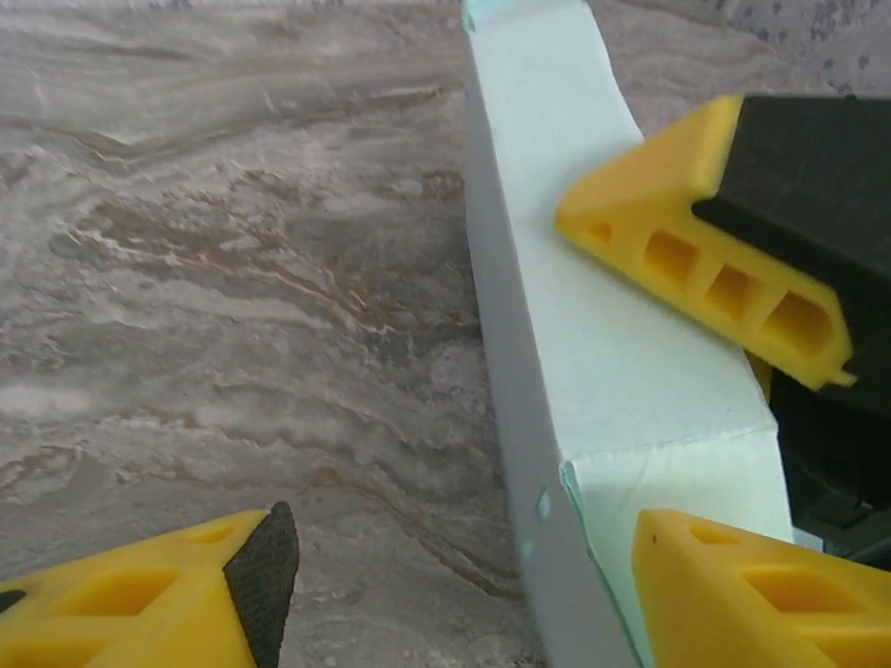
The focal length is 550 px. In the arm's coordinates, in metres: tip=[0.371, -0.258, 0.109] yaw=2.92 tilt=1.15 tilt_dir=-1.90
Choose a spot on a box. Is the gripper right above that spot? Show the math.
Box: pixel (613, 362)
Where the gripper would land: (387, 643)
Gap right in the picture ≈ 0.028 m
Gap up in the picture ≈ 0.034 m
Picture right, in the arm's axes = (cos(yaw), sin(yaw)) = (cos(2.92), sin(2.92)) = (-0.976, 0.220)
Picture up, in the arm's axes = (-sin(yaw), cos(yaw)) = (-0.220, -0.976)
Move = gap right × picture right + gap up × picture up = 0.028 × (-0.976, 0.220) + 0.034 × (-0.220, -0.976) = (-0.035, -0.027) m
New position = tip + move = (0.371, -0.258) + (-0.035, -0.027) = (0.336, -0.285) m
Length of the move = √((-0.035)² + (-0.027)²) = 0.044 m
Lined up (within 0.02 m)? 0.044 ≥ 0.02, so no
